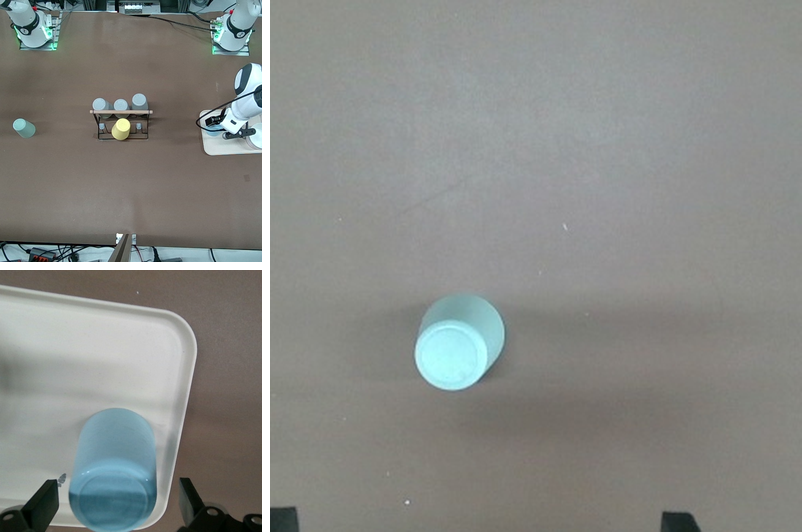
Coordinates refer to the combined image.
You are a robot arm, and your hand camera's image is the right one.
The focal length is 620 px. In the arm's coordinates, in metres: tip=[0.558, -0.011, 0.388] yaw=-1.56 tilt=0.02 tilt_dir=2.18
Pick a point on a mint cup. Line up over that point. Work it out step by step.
Mint cup: pixel (460, 342)
Where the gripper would land: (519, 313)
Error right in the picture ≈ -0.043 m
Error up in the picture ≈ -0.010 m
Picture right, in the arm's axes = (cos(yaw), sin(yaw)) = (cos(-1.56), sin(-1.56)) = (0.011, -1.000)
Picture up, in the arm's axes = (-sin(yaw), cos(yaw)) = (1.000, 0.011)
Move = error right × picture right + error up × picture up = -0.043 × (0.011, -1.000) + (-0.010) × (1.000, 0.011) = (-0.010, 0.043) m
New position = tip + move = (0.558, -0.011) + (-0.010, 0.043) = (0.548, 0.032) m
Distance to move = √((-0.010)² + 0.043²) = 0.044 m
Lined up before moving (within 0.02 m)? 0.044 ≥ 0.02, so no
